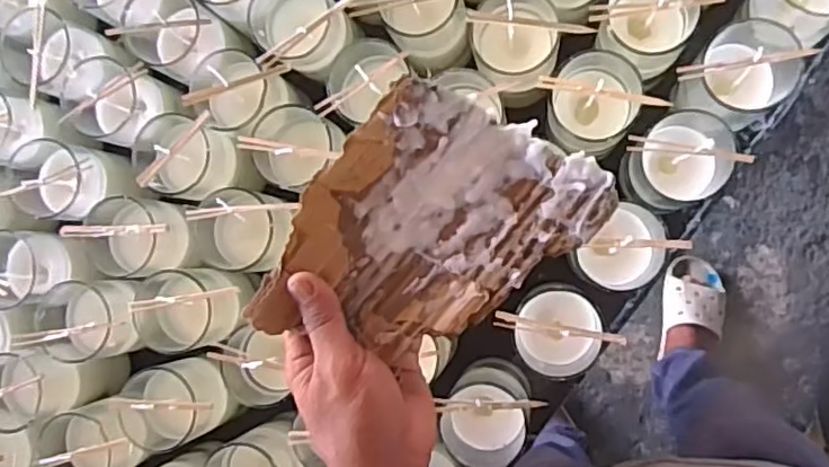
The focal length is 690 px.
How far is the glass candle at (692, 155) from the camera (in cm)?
54.9
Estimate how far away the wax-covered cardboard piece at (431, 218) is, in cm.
37.9
